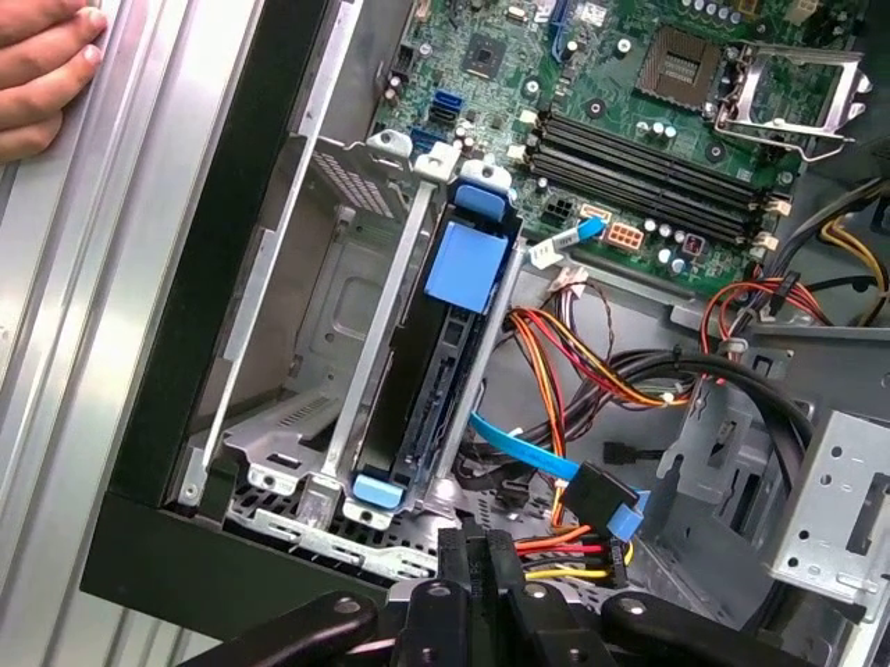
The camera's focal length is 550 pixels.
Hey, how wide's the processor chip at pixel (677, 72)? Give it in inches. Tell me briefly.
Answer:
That'd be about 1.6 inches.
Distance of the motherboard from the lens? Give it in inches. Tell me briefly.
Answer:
I'd say 12.8 inches.
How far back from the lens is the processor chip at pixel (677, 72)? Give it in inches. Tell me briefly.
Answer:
Roughly 12.7 inches.
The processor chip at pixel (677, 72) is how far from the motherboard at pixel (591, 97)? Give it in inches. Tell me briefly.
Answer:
Straight line: 2.1 inches.
